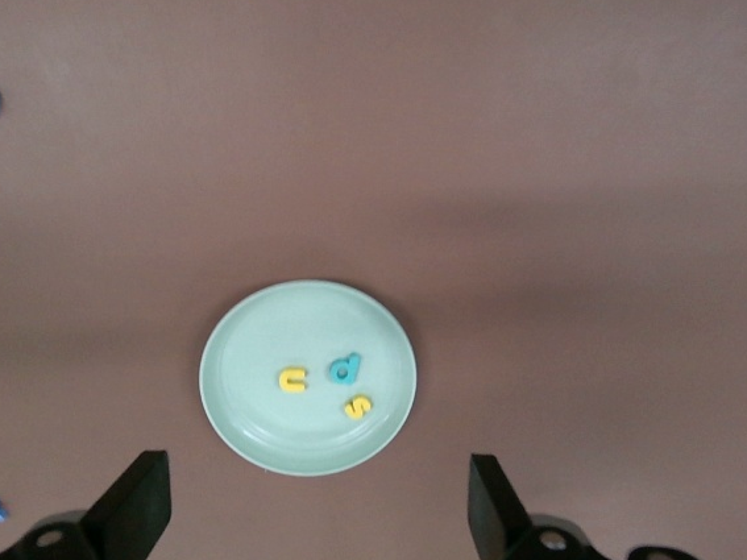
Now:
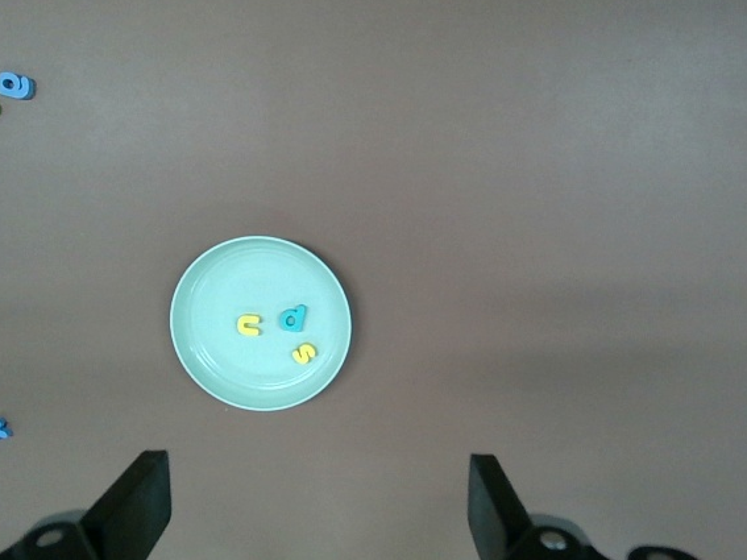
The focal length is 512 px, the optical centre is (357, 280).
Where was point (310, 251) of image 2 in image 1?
[363, 291]
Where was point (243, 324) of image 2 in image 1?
[285, 380]
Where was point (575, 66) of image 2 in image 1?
[681, 60]
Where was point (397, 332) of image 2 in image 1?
[463, 377]
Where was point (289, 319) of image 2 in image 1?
[340, 371]
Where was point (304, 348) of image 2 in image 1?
[359, 401]
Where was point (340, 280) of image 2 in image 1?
[399, 322]
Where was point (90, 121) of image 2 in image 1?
[78, 143]
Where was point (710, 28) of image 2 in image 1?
out of view
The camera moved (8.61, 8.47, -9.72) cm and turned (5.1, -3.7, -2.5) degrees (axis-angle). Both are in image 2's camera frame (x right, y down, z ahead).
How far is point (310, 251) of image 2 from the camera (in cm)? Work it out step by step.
Match in image 1: (363, 291)
Lens distortion: small
Without the rotation = (363, 291) rotated by (-5.1, 3.7, 2.5) degrees = (395, 338)
Parallax in y = 338 − 251 = 87 px
Pixels from centre = 338 − 280 = 58 px
Depth = (focal length × move down − pixels from centre × move ahead) ÷ parallax = (512 × 8.47 − 58 × (-9.72)) ÷ 87 = (4336.64 − (-563.76)) ÷ 87 = 4900.4 ÷ 87 = 56.3 cm
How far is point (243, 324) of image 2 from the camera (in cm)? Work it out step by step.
Match in image 1: (285, 380)
Lens distortion: small
Without the rotation = (285, 380) rotated by (-5.1, 3.7, 2.5) degrees = (312, 425)
Parallax in y = 425 − 324 = 101 px
Pixels from centre = 425 − 280 = 145 px
Depth = (focal length × move down − pixels from centre × move ahead) ÷ parallax = (512 × 8.47 − 145 × (-9.72)) ÷ 101 = (4336.64 − (-1409.4)) ÷ 101 = 5746.04 ÷ 101 = 56.9 cm
